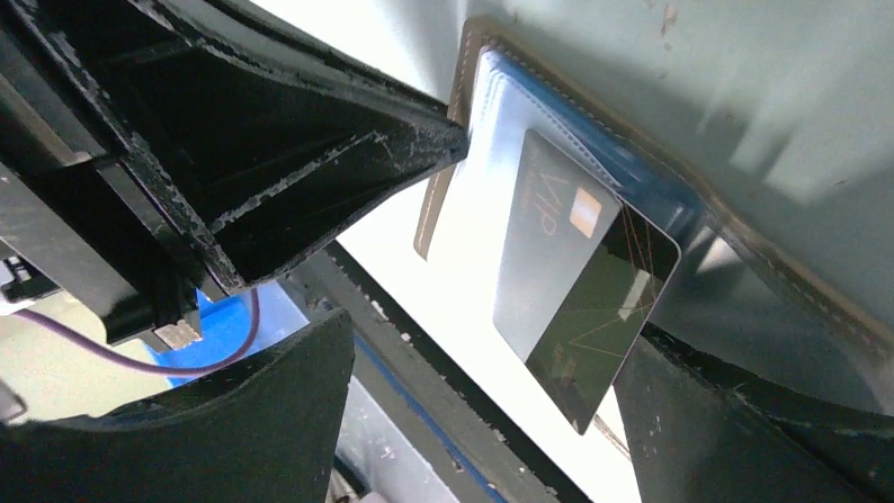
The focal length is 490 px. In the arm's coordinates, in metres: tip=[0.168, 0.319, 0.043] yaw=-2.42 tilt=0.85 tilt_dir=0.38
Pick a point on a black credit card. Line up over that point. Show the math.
Black credit card: at (588, 261)
Where the gripper would land: (522, 289)
Error right in the picture ≈ 0.025 m
Error up in the picture ≈ 0.026 m
Picture right, in the arm's axes = (cos(yaw), sin(yaw)) = (cos(-2.42), sin(-2.42)) = (-0.751, -0.661)
Picture up, in the arm's axes = (-sin(yaw), cos(yaw)) = (0.661, -0.751)
Move = error right × picture right + error up × picture up = 0.025 × (-0.751, -0.661) + 0.026 × (0.661, -0.751) = (-0.002, -0.036) m
Goal = tip + move = (0.168, 0.319) + (-0.002, -0.036) = (0.166, 0.283) m
Length of the move = √((-0.002)² + (-0.036)²) = 0.036 m
Lined up before the move (within 0.02 m)? 0.036 ≥ 0.02, so no
